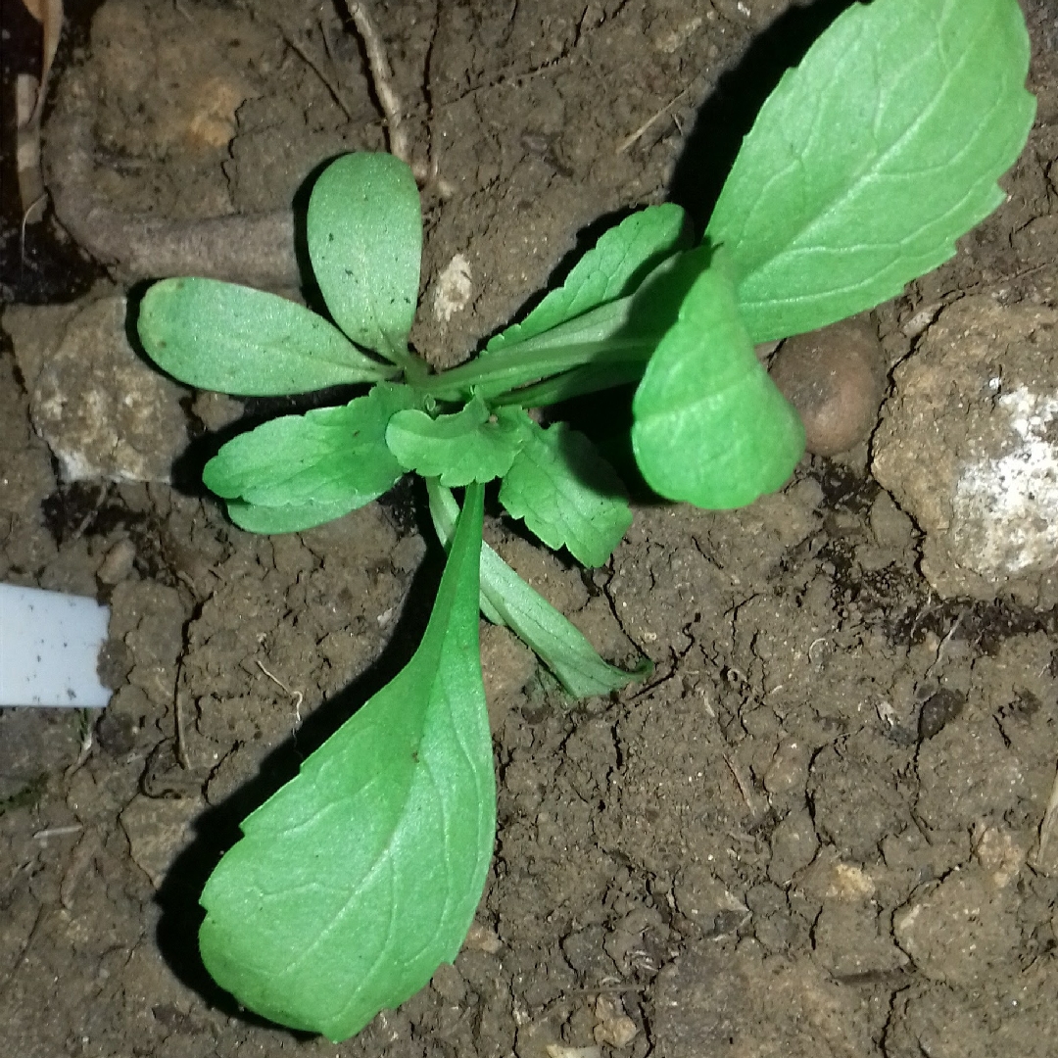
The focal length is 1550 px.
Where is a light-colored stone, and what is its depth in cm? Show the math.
Position in the image: (102, 397)
Opposite edges: (44, 310), (157, 479)
Apparent size = √((157 − 44)² + (479 − 310)²) = 203 px
True size ≈ 2.4 cm
Distance from the camera = focal length × true size / apparent size = 1550 × 2.4 / 203 = 18.3 cm
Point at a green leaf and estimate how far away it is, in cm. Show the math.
Position in the image: (368, 841)
Opposite edges: (279, 1019), (478, 486)
Apparent size = √((478 − 279)² + (1019 − 486)²) = 569 px
True size ≈ 5.6 cm
Distance from the camera = focal length × true size / apparent size = 1550 × 5.6 / 569 = 15.3 cm
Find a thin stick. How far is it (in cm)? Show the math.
Position in the image: (317, 72)
Opposite edges: (280, 26), (352, 120)
Apparent size = √((352 − 280)² + (120 − 26)²) = 118 px
True size ≈ 1.4 cm
Distance from the camera = focal length × true size / apparent size = 1550 × 1.4 / 118 = 18.4 cm
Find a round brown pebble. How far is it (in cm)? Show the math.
Position in the image: (833, 383)
Opposite edges: (831, 325), (836, 454)
Apparent size = √((836 − 831)² + (454 − 325)²) = 129 px
True size ≈ 1.3 cm
Distance from the camera = focal length × true size / apparent size = 1550 × 1.3 / 129 = 15.6 cm
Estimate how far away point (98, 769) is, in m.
0.182
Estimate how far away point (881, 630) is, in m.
0.164
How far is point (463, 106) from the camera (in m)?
0.173
